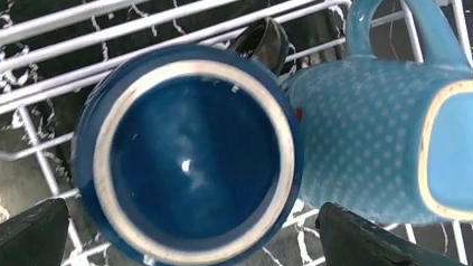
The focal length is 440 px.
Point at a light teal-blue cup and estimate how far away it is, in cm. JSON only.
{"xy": [418, 143], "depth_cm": 14.7}
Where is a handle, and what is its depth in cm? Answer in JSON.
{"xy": [443, 51], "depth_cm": 16.8}
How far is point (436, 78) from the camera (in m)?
0.153
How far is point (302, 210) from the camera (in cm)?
27.8
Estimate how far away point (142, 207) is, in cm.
14.7
